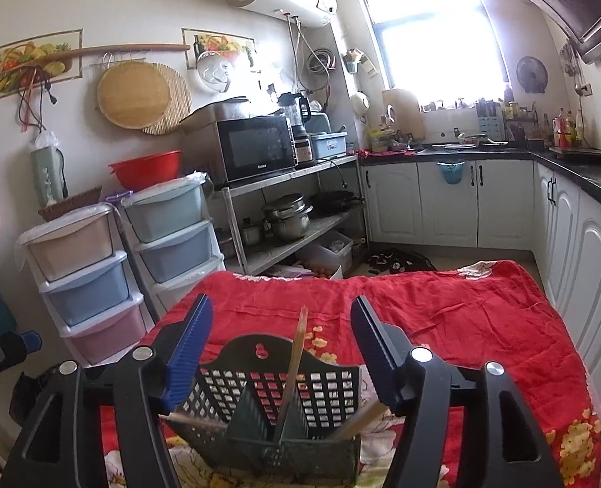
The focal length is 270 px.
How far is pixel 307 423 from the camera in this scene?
25.9cm

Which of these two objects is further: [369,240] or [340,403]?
[369,240]

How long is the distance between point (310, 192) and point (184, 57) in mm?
1321

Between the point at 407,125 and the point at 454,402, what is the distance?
234.7 centimetres

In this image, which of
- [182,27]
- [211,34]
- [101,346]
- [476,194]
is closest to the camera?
[101,346]

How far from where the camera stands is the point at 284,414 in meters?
0.198

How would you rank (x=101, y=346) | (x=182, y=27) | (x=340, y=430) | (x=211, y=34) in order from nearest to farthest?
(x=340, y=430) → (x=101, y=346) → (x=182, y=27) → (x=211, y=34)

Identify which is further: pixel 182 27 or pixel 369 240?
pixel 369 240

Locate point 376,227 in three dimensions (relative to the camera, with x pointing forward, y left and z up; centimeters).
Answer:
(200.9, -57.7, 12.1)

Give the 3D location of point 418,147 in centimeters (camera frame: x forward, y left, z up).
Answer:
(184.5, -91.5, 72.3)

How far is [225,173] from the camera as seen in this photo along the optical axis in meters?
1.027

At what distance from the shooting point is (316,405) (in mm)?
246

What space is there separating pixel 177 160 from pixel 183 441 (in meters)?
0.934

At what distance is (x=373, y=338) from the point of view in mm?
94

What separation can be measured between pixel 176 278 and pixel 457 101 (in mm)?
2327

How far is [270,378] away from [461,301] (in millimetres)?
368

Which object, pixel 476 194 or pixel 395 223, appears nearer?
pixel 476 194

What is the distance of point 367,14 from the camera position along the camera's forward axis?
1.809 metres

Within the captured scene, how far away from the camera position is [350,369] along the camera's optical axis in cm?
22.5

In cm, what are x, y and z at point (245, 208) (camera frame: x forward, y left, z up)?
(158.5, 32.6, 21.3)

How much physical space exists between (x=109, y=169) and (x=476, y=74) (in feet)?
8.574

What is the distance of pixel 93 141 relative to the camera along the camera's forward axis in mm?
849

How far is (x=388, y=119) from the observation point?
5.957 ft
